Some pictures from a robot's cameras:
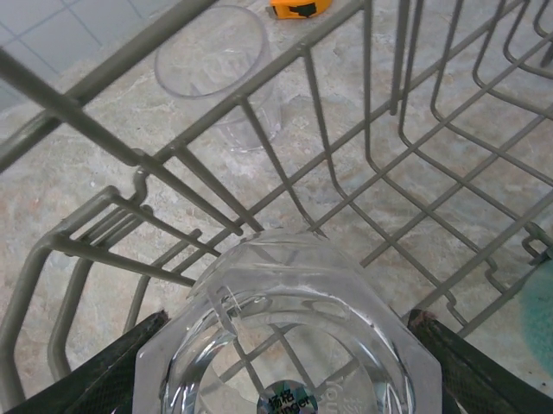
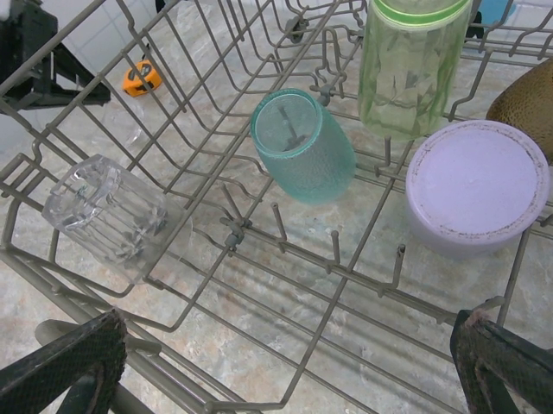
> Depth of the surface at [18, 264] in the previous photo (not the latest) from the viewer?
31.4 cm
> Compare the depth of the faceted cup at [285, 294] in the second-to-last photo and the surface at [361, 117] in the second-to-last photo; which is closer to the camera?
the faceted cup at [285, 294] in the second-to-last photo
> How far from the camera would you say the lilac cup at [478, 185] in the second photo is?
15.7 cm
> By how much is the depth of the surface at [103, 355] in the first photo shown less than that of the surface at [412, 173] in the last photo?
10.3 cm
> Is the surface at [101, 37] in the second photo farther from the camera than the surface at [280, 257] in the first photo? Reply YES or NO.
YES
